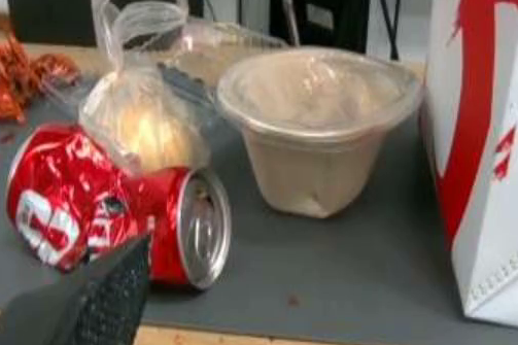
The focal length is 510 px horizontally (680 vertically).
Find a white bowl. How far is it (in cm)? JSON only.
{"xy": [269, 91], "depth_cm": 43.2}
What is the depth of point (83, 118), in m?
0.360
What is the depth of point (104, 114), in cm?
36.6
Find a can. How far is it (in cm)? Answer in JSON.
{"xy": [76, 204], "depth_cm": 31.3}
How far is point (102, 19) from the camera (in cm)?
37.5
